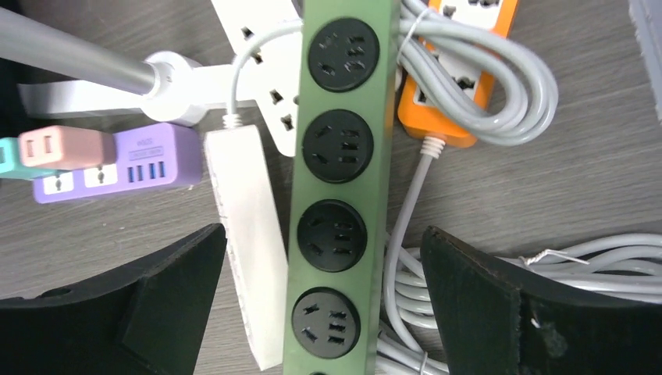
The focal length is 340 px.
- Project the fingertip-to-teal plug vector onto the approach axis: how long is it?
- 100 millimeters
- How much further along its pointing direction must the tool tip go to reach the level of the white power strip at (233,144)?
- 76 millimeters
- What side-to-side motion aligns the claw with the white power strip at (233,144)?
- Left by 56 millimeters
- Exercise: find the lateral displacement from the fingertips to the teal plug.
- Left by 231 millimeters
